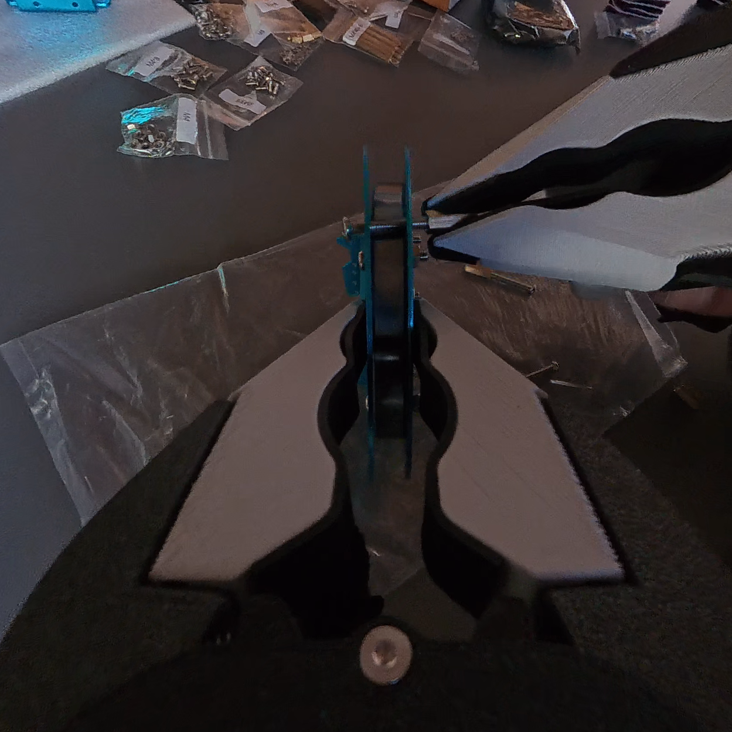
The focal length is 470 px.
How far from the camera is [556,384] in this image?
0.244 m

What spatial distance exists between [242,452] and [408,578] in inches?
5.61

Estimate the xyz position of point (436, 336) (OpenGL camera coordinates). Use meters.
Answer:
(0.017, 0.007, -0.114)

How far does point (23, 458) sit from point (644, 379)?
29.8cm

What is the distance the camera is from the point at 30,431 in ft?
0.677

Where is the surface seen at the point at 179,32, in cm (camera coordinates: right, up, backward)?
(-12.5, 22.4, -31.8)

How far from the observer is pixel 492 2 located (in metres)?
0.353

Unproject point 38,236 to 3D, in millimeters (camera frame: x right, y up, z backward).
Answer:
(-162, 65, -243)

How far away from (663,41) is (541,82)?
10.22 inches

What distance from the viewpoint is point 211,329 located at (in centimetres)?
23.4

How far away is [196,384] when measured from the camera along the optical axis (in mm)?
222

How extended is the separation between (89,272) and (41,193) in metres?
0.057

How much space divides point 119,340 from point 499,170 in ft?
0.609

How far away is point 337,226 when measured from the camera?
0.269 metres

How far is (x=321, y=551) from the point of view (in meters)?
0.070

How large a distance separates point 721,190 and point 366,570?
0.179m

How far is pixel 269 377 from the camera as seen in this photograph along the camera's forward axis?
4.02 inches

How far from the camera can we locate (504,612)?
5.9 cm
